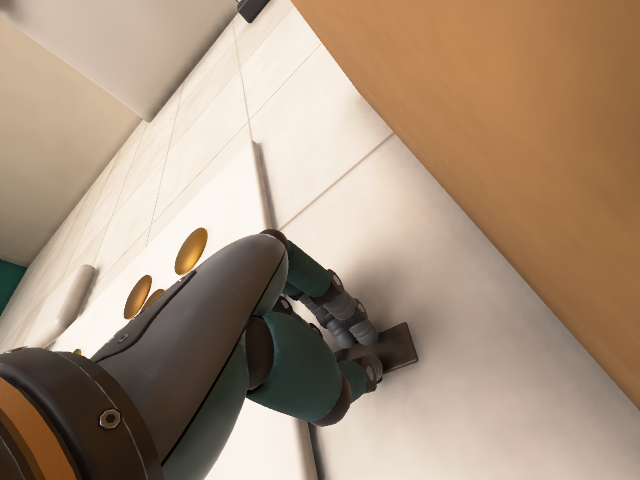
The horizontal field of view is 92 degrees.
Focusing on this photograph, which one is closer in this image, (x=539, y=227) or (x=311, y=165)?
(x=539, y=227)

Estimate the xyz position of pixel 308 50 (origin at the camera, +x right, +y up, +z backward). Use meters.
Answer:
(-0.019, 0.305, -0.501)

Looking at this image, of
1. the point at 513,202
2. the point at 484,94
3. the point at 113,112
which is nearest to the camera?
the point at 484,94

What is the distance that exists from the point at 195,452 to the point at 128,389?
0.020 m

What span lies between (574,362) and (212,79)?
1.017 m

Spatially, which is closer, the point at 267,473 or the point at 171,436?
the point at 171,436

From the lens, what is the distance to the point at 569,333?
136 millimetres

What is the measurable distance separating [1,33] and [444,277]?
194.0 cm

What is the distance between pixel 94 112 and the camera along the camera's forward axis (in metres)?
1.528

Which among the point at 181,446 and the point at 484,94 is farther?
the point at 181,446

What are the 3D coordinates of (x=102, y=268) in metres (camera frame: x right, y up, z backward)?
(-0.514, -0.067, -0.734)

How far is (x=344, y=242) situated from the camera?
251mm

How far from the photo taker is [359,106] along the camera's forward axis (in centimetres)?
32.8

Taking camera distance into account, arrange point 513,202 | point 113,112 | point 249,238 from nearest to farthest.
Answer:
point 513,202 → point 249,238 → point 113,112

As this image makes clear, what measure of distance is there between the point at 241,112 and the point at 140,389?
1.941 ft

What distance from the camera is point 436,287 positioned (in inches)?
7.26

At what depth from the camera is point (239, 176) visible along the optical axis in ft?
1.361

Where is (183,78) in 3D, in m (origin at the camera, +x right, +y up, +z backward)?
(-0.553, 0.654, -1.258)

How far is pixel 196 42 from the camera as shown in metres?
1.158

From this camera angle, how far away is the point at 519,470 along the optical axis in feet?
0.416

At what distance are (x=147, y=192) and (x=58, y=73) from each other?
1138mm

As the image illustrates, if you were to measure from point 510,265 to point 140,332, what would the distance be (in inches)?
6.66

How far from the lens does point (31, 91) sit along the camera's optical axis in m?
1.413
